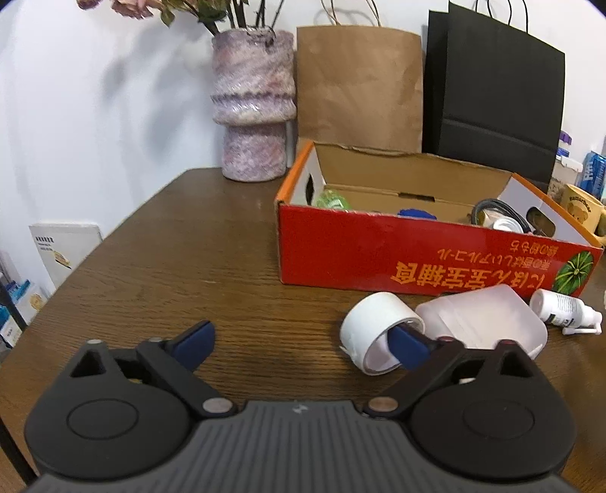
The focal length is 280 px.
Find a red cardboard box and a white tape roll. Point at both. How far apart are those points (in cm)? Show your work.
Red cardboard box: pixel (367, 248), depth ≈ 19.7 cm
White tape roll: pixel (364, 327), depth ≈ 13.9 cm
Offset in the image plane ≈ 4.3 cm
Depth offset = 19.7 - 13.9 = 5.8 cm
Straight-line distance = sqrt(offset in the image plane^2 + depth offset^2) = sqrt(4.3^2 + 5.8^2) = 7.2 cm
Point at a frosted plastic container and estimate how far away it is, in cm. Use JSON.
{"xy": [483, 317], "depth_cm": 14.2}
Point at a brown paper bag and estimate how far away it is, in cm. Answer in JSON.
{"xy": [358, 76], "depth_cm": 37.1}
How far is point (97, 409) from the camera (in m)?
0.046
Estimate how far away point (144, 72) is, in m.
0.427
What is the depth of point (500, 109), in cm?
31.9
